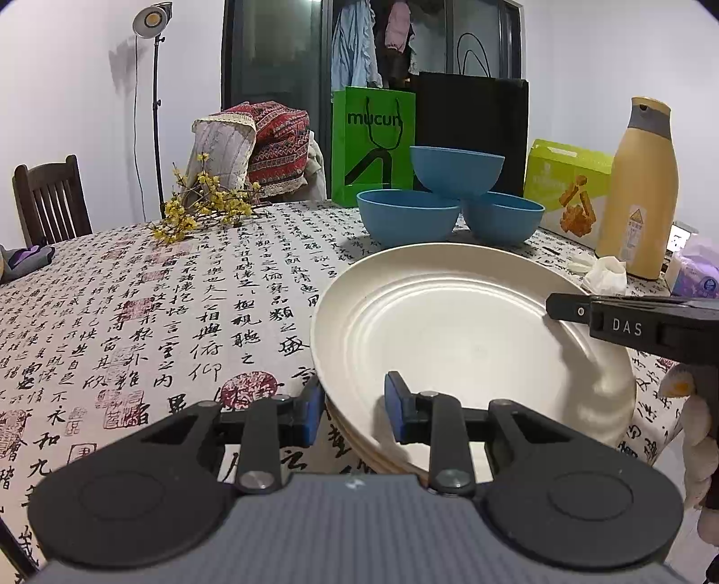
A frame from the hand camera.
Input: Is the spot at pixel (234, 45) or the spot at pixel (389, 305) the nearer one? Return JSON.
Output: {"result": "spot at pixel (389, 305)"}
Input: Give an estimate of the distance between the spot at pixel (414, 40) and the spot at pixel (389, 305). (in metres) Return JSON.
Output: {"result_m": 3.32}
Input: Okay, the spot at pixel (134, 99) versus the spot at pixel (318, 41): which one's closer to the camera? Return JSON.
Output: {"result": "spot at pixel (134, 99)"}
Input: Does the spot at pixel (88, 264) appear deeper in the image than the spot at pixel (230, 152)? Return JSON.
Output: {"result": false}
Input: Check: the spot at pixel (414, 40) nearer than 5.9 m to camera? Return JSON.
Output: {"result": true}
